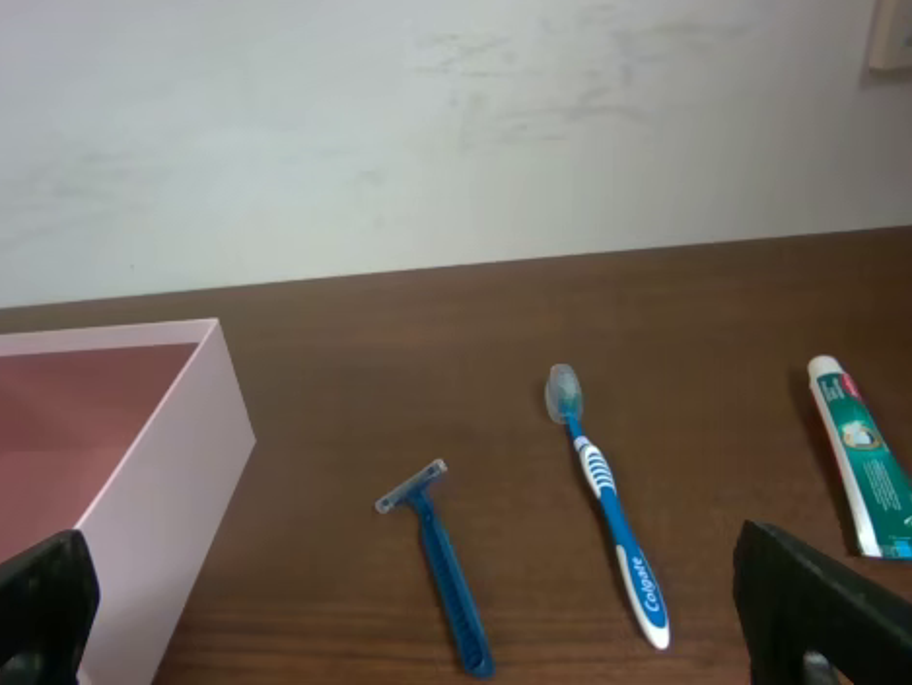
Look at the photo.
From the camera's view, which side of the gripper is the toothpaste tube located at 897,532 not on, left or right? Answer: left
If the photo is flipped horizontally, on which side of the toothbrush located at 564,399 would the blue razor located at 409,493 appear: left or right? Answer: right
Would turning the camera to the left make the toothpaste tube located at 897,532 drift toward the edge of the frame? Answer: yes
